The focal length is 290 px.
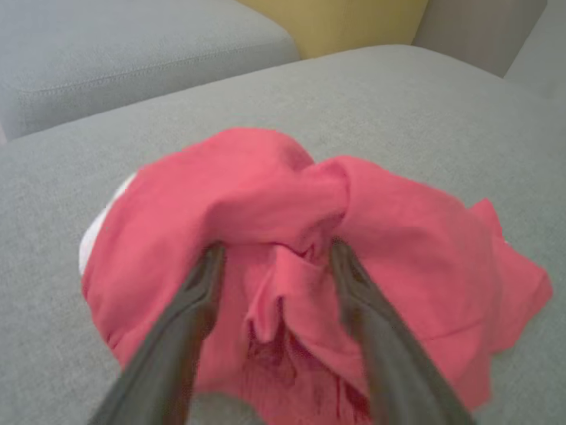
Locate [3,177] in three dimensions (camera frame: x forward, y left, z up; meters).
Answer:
(0.216, 0.221, 0.028)

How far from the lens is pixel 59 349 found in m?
0.13

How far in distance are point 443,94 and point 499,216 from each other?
0.21 metres

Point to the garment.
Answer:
(418, 224)

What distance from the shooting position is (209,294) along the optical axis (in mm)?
78

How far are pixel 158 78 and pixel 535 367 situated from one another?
569mm

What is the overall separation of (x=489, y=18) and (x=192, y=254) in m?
0.88

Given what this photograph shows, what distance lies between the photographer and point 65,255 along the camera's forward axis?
0.17 meters

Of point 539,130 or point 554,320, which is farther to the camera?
point 539,130

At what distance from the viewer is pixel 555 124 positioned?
0.37 meters

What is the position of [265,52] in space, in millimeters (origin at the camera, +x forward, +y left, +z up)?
(580, 36, 318)

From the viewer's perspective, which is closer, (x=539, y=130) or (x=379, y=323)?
(x=379, y=323)

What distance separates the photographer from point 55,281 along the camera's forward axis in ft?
0.52

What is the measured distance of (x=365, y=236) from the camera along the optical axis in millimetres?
100

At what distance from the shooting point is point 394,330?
0.07 m

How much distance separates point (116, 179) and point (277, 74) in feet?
0.85

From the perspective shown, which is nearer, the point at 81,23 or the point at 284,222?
the point at 284,222

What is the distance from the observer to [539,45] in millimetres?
794
